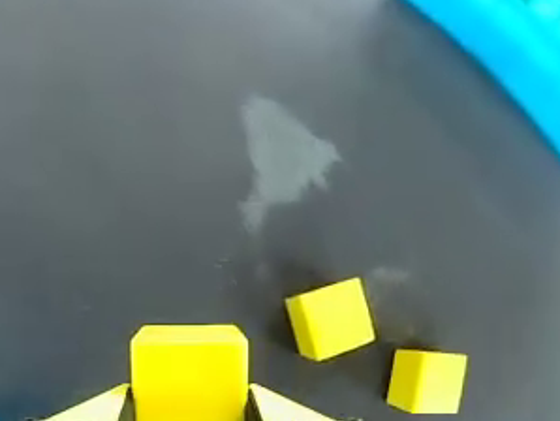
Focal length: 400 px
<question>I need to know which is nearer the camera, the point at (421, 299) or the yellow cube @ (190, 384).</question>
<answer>The yellow cube @ (190, 384).</answer>
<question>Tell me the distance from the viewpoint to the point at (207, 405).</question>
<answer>Around 98 millimetres.</answer>
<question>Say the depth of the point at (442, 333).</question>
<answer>Around 210 millimetres.</answer>
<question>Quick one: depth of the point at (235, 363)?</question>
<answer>Around 101 millimetres.</answer>
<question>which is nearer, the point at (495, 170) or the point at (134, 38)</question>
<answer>The point at (134, 38).</answer>
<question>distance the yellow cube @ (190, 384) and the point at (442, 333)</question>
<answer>Around 166 millimetres.</answer>
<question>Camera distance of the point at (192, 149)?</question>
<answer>Around 204 millimetres.</answer>
